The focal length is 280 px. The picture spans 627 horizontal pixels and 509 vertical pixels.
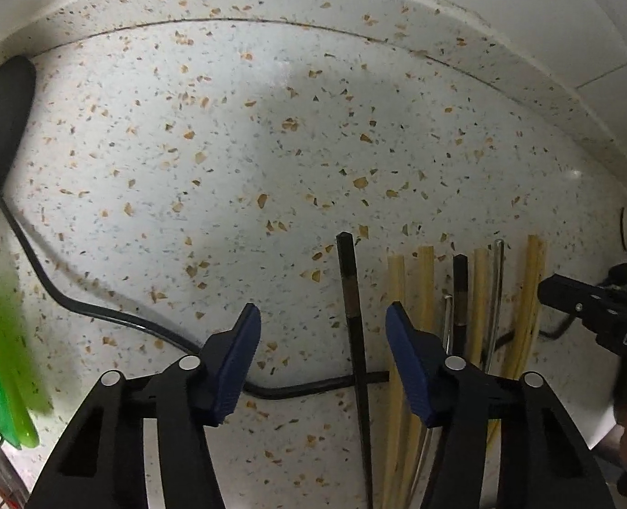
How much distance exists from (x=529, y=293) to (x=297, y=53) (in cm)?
21.8

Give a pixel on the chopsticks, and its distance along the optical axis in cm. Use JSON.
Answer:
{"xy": [427, 301], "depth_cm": 13.9}

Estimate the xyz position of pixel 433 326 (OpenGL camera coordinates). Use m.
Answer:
(0.071, -0.043, -0.152)

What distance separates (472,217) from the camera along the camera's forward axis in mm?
156

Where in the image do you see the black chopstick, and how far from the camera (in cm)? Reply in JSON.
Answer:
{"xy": [356, 335], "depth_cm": 13.2}

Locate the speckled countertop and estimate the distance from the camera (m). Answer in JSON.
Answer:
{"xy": [279, 140], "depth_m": 0.138}

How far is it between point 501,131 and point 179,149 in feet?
0.712

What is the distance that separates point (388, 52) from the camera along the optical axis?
5.77 inches

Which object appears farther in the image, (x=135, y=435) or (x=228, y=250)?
(x=228, y=250)

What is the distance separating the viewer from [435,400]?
6.5 cm

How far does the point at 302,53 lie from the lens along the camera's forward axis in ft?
0.455

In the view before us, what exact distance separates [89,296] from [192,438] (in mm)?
127

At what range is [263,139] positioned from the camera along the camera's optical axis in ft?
0.450

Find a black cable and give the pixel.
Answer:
(112, 319)

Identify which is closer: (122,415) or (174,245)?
(122,415)

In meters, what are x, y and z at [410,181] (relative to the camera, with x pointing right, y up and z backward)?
(0.055, 0.041, -0.149)

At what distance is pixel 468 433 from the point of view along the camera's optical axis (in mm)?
49

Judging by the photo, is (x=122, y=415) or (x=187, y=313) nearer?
(x=122, y=415)

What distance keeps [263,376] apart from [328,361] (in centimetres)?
3.6

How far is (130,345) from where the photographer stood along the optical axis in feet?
0.420

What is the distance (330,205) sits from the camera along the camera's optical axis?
0.469ft
